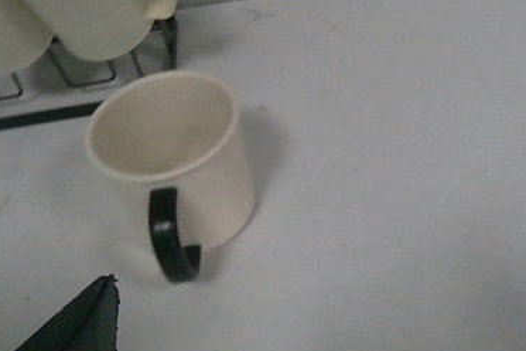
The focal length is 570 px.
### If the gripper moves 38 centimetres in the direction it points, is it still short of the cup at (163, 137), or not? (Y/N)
N

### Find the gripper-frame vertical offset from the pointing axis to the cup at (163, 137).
12.4 centimetres down

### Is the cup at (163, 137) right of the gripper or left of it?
Left

